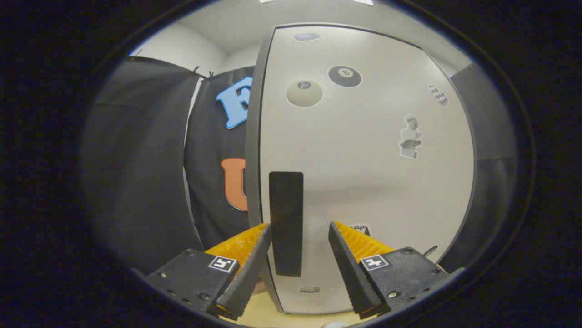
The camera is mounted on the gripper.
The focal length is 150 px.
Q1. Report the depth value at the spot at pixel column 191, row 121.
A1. About 79.8 centimeters

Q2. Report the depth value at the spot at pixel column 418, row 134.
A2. About 13.4 centimeters

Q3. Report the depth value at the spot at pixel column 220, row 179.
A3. About 73.0 centimeters

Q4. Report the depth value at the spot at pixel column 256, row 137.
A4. About 15.9 centimeters

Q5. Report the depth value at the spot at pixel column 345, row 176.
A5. About 15.1 centimeters

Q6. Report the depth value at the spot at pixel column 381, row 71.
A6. About 13.8 centimeters

